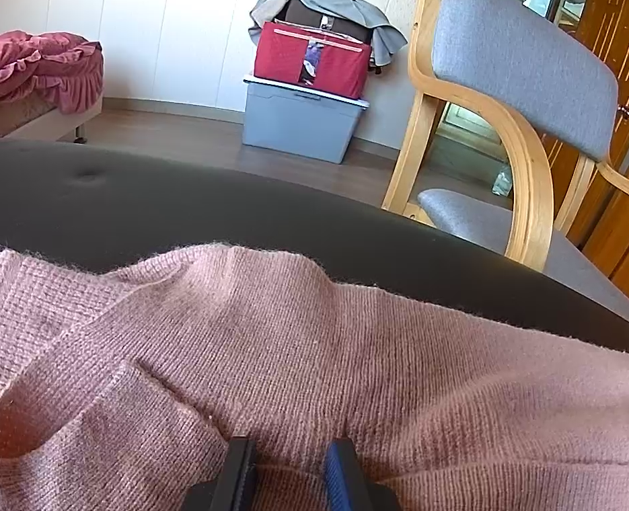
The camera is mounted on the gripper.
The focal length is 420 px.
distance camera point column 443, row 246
It's about 30.9cm away.
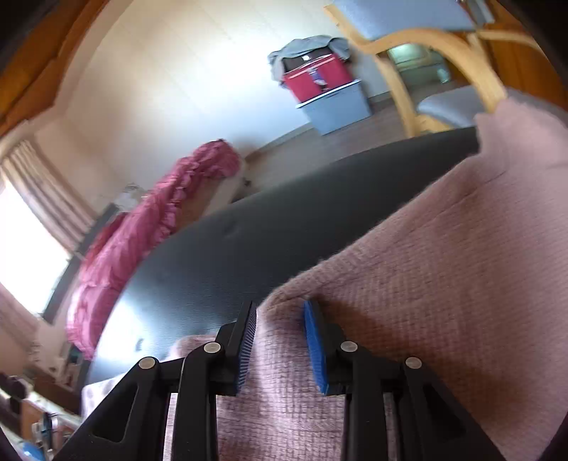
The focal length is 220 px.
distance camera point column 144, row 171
It's about 254.1cm away.
